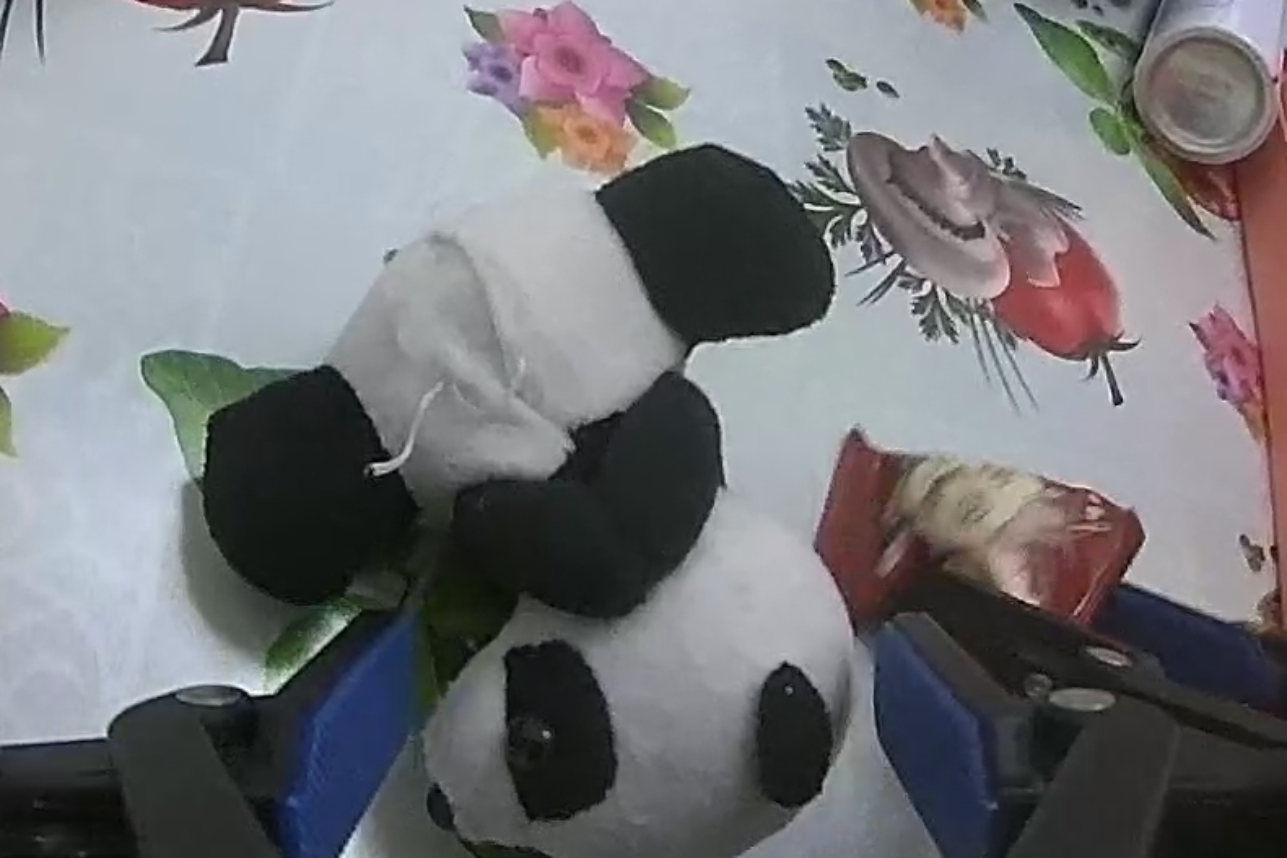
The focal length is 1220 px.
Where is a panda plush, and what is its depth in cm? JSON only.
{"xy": [653, 741], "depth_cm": 14.6}
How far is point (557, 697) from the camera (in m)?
0.147
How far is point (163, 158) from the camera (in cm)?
21.6
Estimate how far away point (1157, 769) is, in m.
0.087
